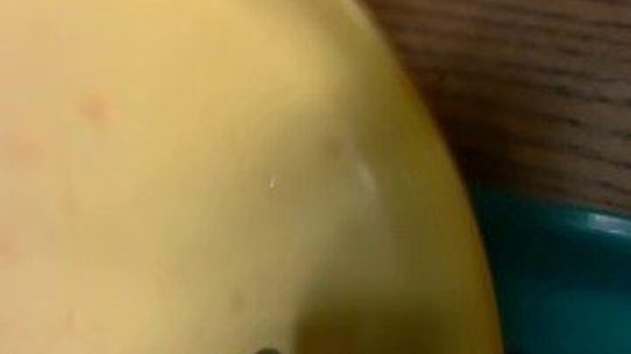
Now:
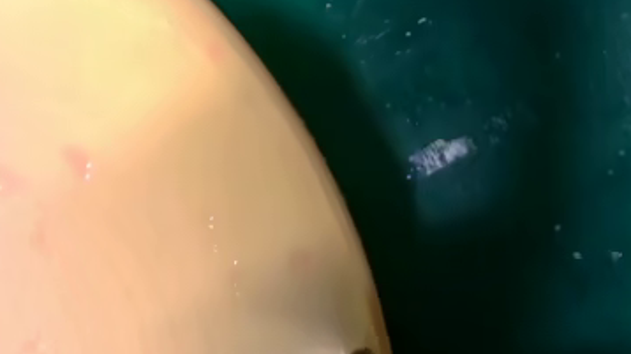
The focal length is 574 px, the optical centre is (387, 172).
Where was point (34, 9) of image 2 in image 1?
out of view
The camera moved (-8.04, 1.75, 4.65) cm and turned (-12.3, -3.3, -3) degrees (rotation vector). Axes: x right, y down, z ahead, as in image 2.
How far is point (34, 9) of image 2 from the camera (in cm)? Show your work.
Same point in image 1: out of view, so can't triangulate
Depth ≈ 10.0 cm
